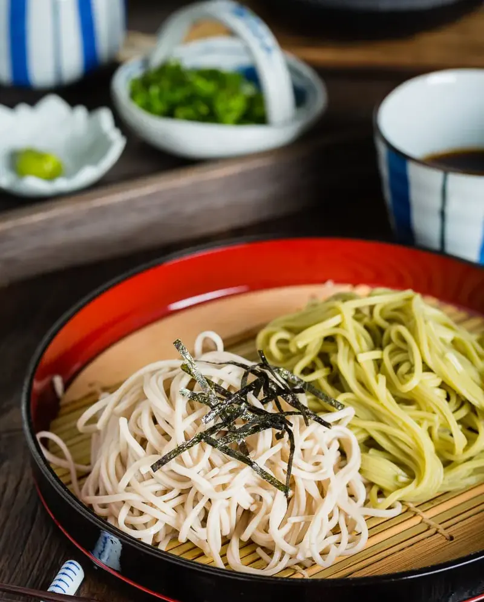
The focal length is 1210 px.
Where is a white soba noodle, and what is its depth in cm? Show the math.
Pixel: (216, 477)
Opposite edges: (38, 435), (395, 514)
Size in pixels = sqrt((395 - 38)^2 + (514 - 435)^2) = 366 px
Physical size ≈ 15.0 cm
Depth = focal length * physical size / size in pixels = 1210 * 15.0 / 366 = 49.6 cm
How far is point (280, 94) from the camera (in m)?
0.722
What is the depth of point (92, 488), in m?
0.508
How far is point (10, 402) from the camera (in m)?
0.585
